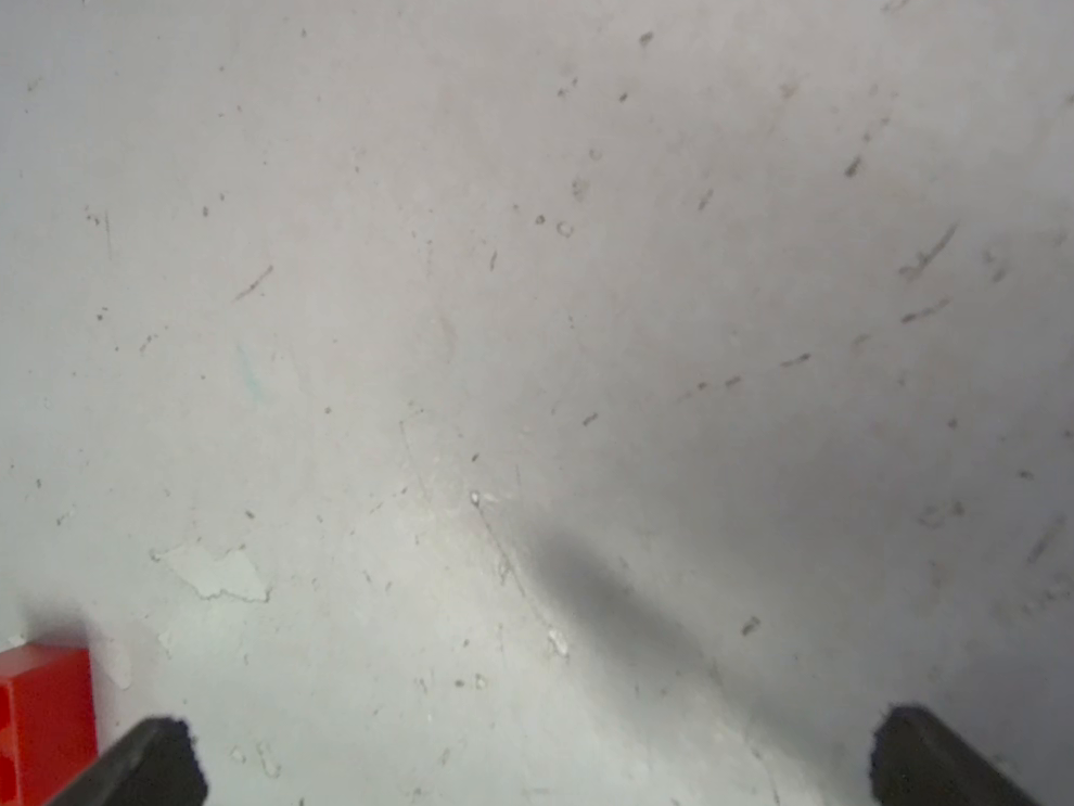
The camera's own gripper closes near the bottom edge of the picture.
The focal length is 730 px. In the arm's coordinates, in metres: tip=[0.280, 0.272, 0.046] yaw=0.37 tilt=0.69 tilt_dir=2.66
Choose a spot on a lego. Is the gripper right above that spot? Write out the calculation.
Lego: pixel (12, 707)
Where the gripper would land: (617, 668)
Gap right in the image ≈ -0.151 m
Gap up in the image ≈ -0.033 m
Image right, in the arm's axes = (cos(yaw), sin(yaw)) = (cos(0.37), sin(0.37)) = (0.932, 0.362)
Image up, in the arm's axes = (-sin(yaw), cos(yaw)) = (-0.362, 0.932)
Move = gap right * image right + gap up * image up = -0.151 * (0.932, 0.362) + (-0.033) * (-0.362, 0.932) = (-0.129, -0.085) m
Target = tip + move = (0.280, 0.272) + (-0.129, -0.085) = (0.151, 0.187) m
Length of the move = sqrt((-0.129)^2 + (-0.085)^2) = 0.154 m
Lined up (within 0.02 m)? 0.154 >= 0.02, so no
